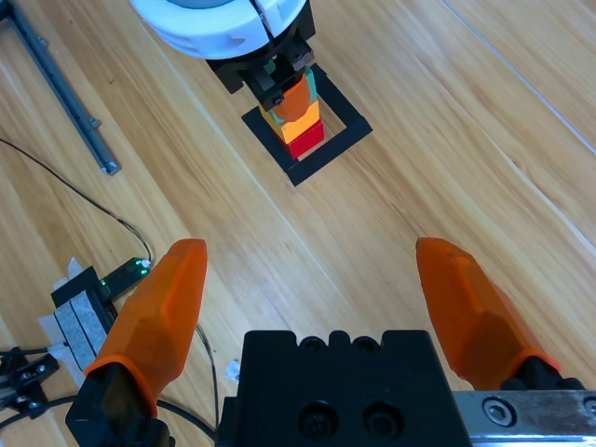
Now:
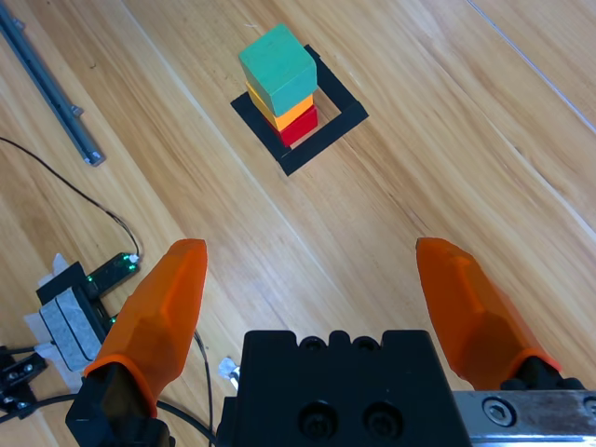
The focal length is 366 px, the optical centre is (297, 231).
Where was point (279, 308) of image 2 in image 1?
[285, 313]
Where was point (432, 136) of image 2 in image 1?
[433, 150]
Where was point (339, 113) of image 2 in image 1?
[344, 127]
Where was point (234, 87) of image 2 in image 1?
[245, 102]
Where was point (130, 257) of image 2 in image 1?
[143, 262]
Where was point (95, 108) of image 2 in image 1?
[112, 120]
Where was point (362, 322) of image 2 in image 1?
[365, 326]
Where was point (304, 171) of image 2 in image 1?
[310, 182]
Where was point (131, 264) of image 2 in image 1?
[143, 269]
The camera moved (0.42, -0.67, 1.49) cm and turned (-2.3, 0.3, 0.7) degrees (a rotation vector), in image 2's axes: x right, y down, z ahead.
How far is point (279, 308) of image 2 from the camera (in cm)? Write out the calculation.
Match in image 1: (285, 313)
Lens distortion: small
Without the rotation = (285, 313) rotated by (2.3, -0.3, -0.7) degrees = (284, 298)
Disparity in y = 298 - 308 = -10 px
Pixels from centre = 298 - 231 = 67 px
Depth = (focal length · move down - pixels from centre · move ahead) / disparity = (366 · (-0.67) - 67 · 1.49) / (-10) = (-245.22 - 99.83) / (-10) = -345.05 / (-10) = 34.5 cm
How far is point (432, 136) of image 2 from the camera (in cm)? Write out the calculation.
Match in image 1: (433, 150)
Lens distortion: small
Without the rotation = (433, 150) rotated by (2.3, -0.3, -0.7) degrees = (431, 133)
Disparity in y = 133 - 136 = -3 px, too small to triangulate
Depth ≈ 35.7 cm
